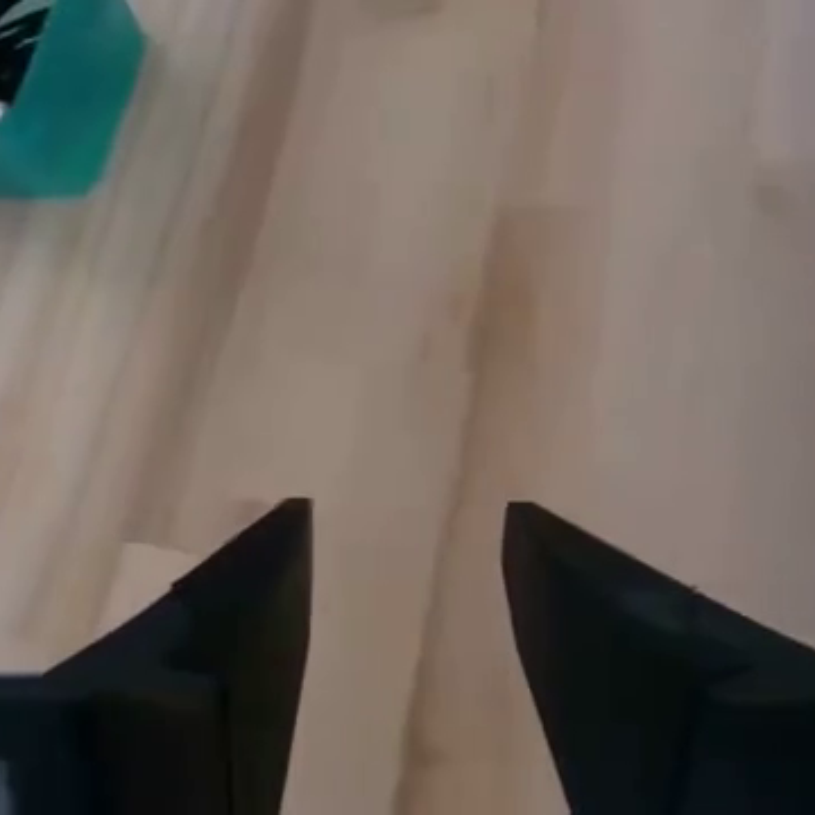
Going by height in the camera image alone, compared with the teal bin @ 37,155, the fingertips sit lower.
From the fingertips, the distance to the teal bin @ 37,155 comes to 0.327 m.
